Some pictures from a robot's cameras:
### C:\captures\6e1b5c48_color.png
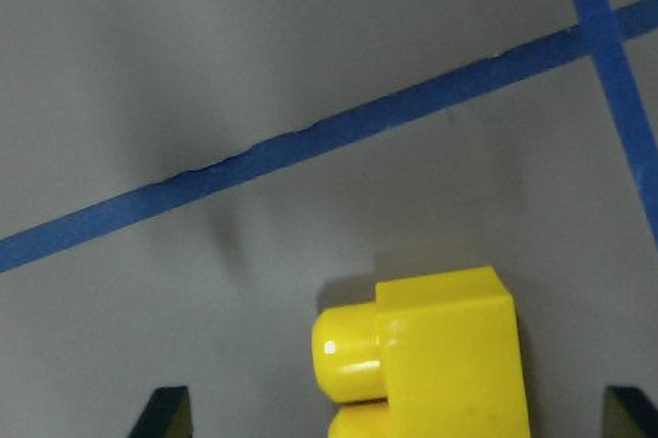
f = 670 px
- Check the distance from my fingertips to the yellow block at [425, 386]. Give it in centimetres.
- Looks like 3.0 centimetres.
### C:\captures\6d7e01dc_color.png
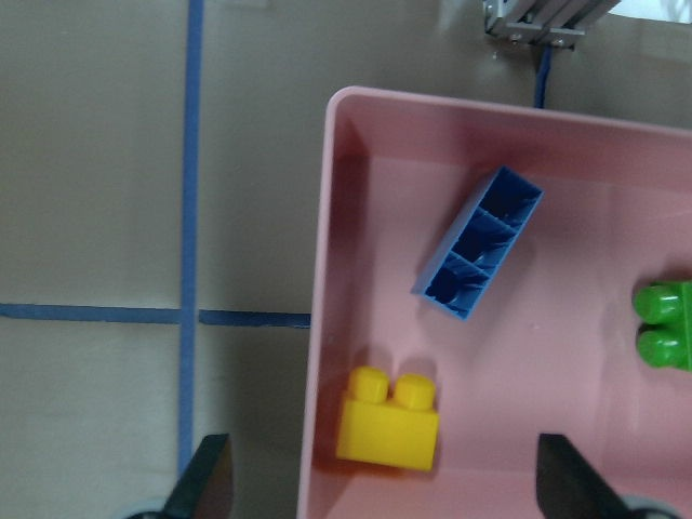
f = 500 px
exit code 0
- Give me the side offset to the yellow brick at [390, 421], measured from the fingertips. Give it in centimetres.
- My estimate is 1.3 centimetres right.
